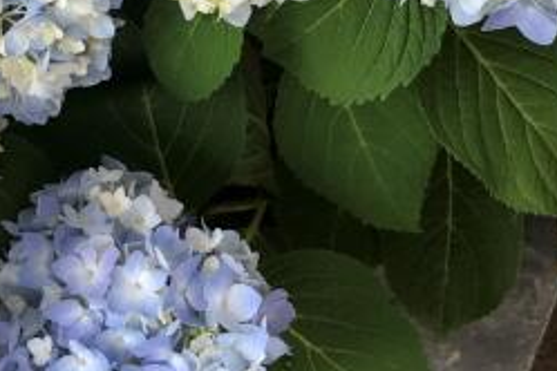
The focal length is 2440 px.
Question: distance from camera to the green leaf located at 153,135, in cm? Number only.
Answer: 119.9

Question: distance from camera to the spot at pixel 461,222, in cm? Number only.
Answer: 123.9

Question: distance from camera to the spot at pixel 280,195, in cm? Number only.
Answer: 126.7

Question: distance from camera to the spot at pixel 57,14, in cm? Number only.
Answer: 106.5

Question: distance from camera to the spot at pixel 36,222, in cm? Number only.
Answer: 111.2

